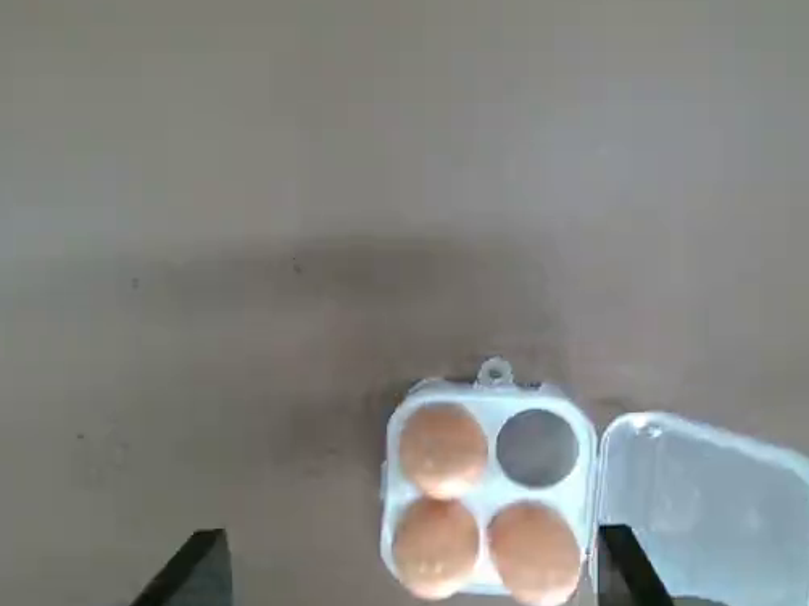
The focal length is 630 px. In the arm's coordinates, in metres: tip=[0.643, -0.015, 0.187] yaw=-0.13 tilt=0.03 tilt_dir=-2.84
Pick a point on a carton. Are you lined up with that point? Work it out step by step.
Carton: pixel (487, 487)
Where the gripper would land: (446, 382)
Error right in the image: about 0.020 m
Error up in the image: about -0.053 m
Image right, in the arm's axes = (cos(yaw), sin(yaw)) = (cos(-0.13), sin(-0.13)) = (0.992, -0.130)
Image up, in the arm's axes = (-sin(yaw), cos(yaw)) = (0.130, 0.992)
Move = error right * image right + error up * image up = 0.020 * (0.992, -0.130) + (-0.053) * (0.130, 0.992) = (0.013, -0.055) m
Goal = tip + move = (0.643, -0.015) + (0.013, -0.055) = (0.656, -0.070) m
Length of the move = sqrt(0.013^2 + (-0.055)^2) = 0.057 m
Lined up (within 0.02 m)? 0.057 >= 0.02, so no
